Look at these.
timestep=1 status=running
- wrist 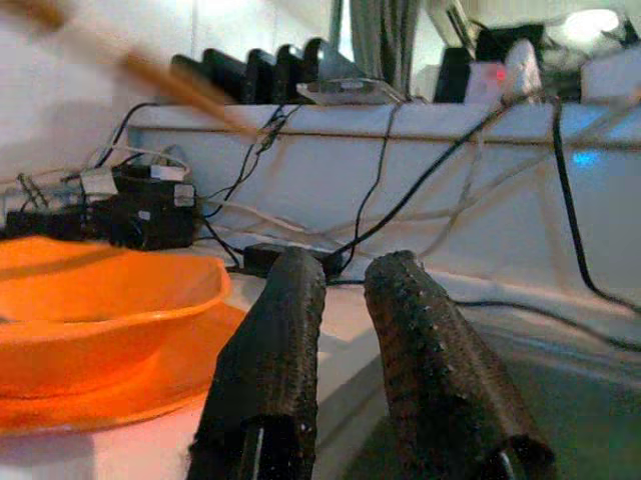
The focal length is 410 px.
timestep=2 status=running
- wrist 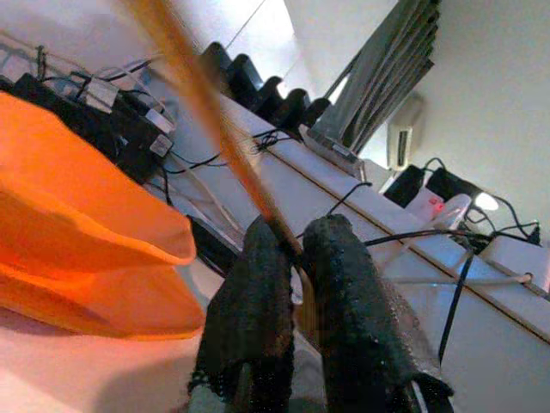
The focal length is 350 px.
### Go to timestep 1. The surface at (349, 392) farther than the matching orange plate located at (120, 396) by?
1.7 inches

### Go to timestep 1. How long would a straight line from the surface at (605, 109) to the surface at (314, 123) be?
13.1 inches

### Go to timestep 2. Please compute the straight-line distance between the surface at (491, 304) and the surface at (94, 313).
17.7 inches

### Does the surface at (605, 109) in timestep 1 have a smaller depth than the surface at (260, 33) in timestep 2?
yes

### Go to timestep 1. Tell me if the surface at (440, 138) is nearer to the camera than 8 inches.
no

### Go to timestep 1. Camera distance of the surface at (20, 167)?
25.1 inches

